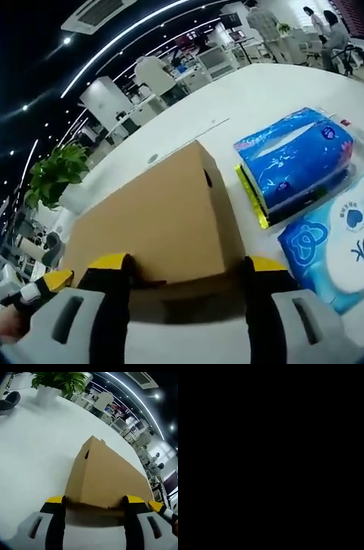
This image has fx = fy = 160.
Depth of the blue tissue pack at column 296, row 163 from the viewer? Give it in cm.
About 12.7 centimeters.
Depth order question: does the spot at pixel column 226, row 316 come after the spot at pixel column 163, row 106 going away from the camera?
No.
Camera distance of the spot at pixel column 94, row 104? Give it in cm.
About 452.7 centimeters.
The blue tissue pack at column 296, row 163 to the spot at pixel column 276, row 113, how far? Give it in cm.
About 22.6 centimeters.
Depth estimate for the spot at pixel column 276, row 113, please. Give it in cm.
About 28.3 centimeters.
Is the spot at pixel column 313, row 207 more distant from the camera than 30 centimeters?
No.
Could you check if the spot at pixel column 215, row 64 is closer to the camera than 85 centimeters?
No.
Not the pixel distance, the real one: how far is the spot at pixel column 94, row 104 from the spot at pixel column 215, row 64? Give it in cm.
About 451.4 centimeters.
